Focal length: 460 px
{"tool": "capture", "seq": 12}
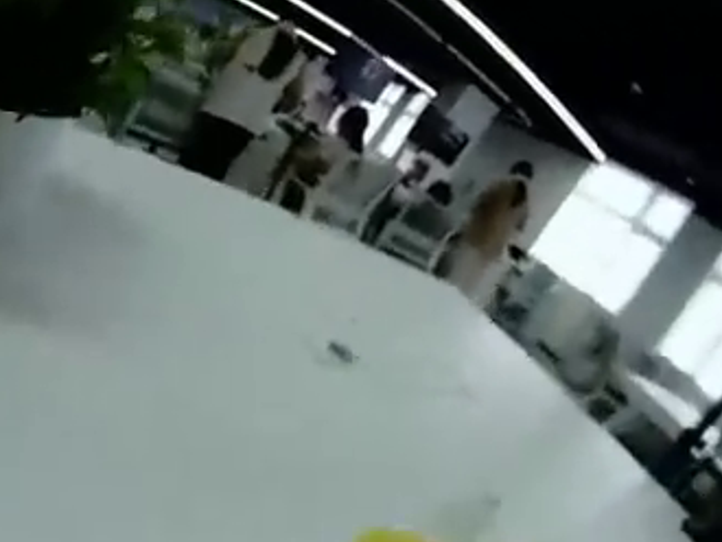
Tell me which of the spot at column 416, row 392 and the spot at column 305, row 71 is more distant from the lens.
The spot at column 305, row 71, by depth.
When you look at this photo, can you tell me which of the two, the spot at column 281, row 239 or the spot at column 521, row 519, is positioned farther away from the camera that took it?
The spot at column 281, row 239 is deeper.
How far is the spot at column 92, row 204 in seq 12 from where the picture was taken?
It's roughly 539 mm from the lens.
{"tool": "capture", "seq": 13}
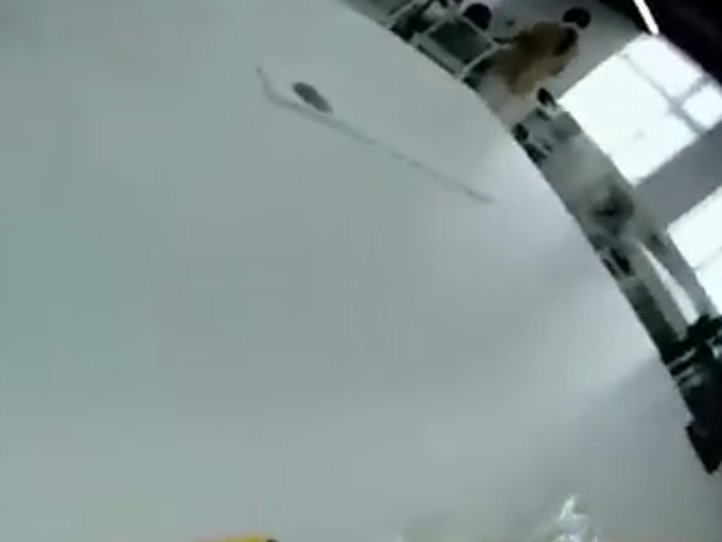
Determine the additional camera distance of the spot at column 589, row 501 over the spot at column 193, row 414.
I'd say 110 mm.
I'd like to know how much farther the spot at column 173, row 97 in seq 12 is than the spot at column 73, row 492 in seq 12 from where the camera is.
By about 2493 mm.
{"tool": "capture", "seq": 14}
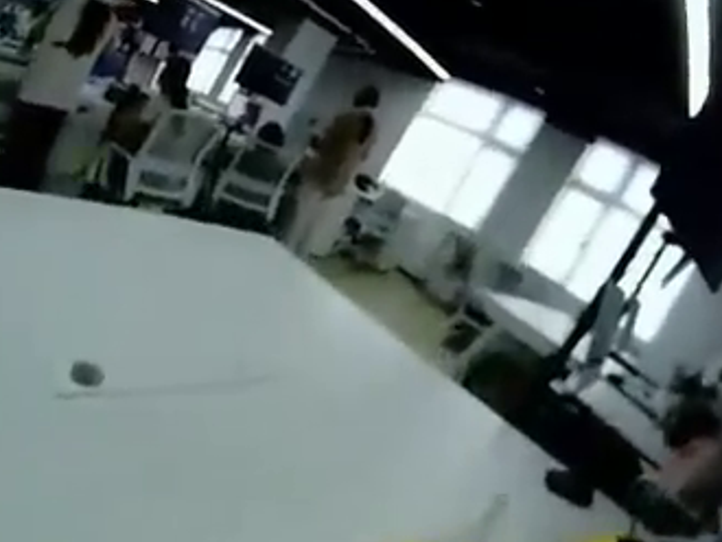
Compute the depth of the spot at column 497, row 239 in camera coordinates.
Roughly 4524 mm.
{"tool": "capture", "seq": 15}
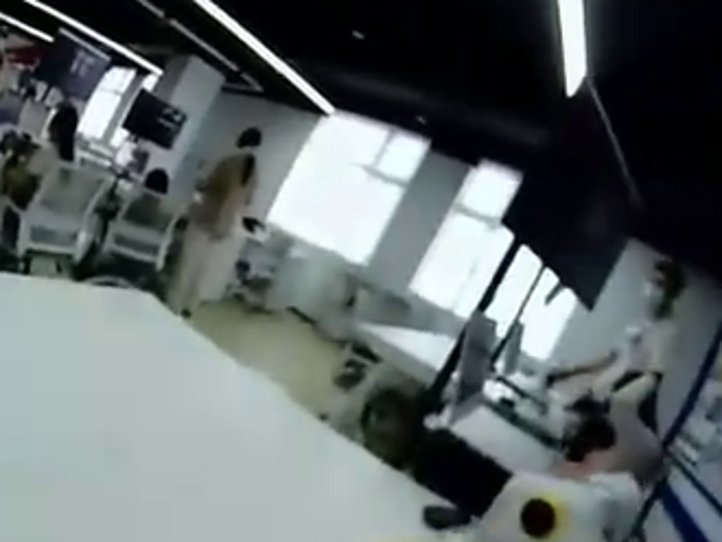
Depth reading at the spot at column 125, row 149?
Somewhere near 3144 mm.
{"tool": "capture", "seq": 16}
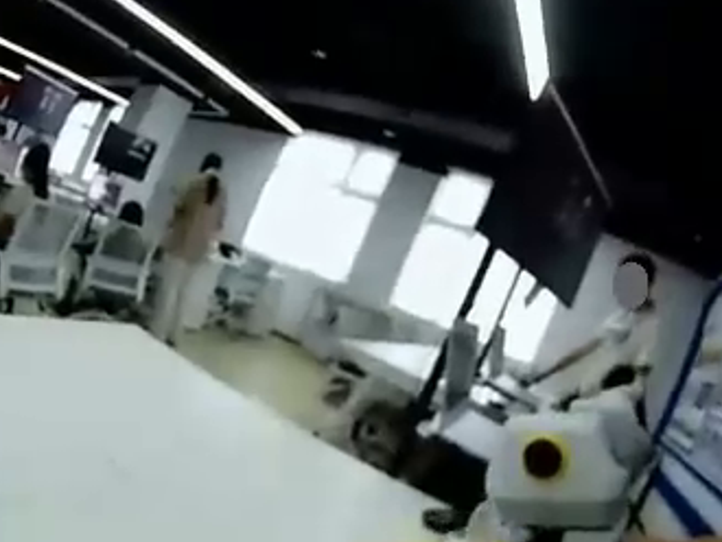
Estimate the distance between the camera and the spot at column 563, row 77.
Looks like 2793 mm.
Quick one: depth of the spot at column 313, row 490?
It's about 691 mm away.
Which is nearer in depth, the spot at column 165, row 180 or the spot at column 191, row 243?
The spot at column 191, row 243, I think.
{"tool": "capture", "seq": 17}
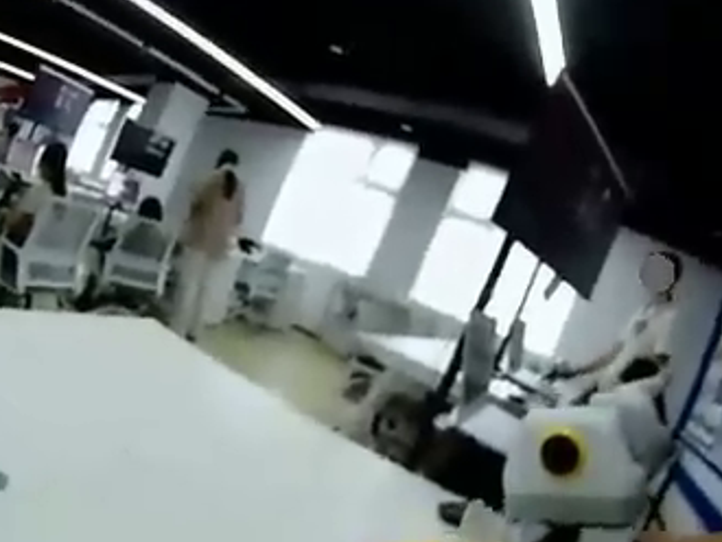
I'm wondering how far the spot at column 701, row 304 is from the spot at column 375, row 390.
Roughly 3248 mm.
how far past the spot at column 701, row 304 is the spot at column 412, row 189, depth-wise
1450 mm.
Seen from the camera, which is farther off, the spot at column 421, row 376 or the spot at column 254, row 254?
the spot at column 254, row 254
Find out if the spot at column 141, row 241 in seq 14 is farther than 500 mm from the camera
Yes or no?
Yes
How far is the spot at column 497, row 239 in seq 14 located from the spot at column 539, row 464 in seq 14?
Estimated: 4018 mm.
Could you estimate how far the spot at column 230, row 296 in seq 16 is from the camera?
Roughly 4425 mm.
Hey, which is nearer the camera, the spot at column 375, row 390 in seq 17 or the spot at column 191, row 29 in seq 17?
The spot at column 375, row 390 in seq 17 is nearer the lens.
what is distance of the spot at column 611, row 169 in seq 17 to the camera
Around 1049 mm.
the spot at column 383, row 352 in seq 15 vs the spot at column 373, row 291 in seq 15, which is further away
My answer is the spot at column 373, row 291 in seq 15.
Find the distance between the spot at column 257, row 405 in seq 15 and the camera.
The spot at column 257, row 405 in seq 15 sits about 860 mm away.
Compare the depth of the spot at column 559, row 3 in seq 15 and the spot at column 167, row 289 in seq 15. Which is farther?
My answer is the spot at column 167, row 289 in seq 15.
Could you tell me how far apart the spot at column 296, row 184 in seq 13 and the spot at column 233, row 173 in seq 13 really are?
Best guess: 45 mm.
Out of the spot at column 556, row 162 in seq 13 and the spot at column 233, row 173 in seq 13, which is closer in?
The closer one is the spot at column 233, row 173 in seq 13.
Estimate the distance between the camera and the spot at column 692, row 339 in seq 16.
About 3432 mm from the camera.
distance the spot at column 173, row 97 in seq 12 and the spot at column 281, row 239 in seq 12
I get 2408 mm.
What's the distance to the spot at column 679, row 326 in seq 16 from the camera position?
It's about 3527 mm away.
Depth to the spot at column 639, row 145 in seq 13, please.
3944 mm, roughly.
